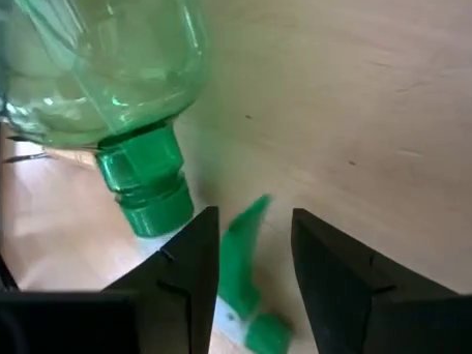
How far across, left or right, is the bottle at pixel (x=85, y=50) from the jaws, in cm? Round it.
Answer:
6 cm left.
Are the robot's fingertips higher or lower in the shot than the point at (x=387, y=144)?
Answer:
In the shot, the robot's fingertips appear lower than the point at (x=387, y=144).
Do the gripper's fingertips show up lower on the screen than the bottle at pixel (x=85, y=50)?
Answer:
Yes.
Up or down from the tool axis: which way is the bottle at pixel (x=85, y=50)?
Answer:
It's up in the gripper's frame.
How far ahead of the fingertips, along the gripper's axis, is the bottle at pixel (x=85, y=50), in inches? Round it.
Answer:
Around 1 in forward.
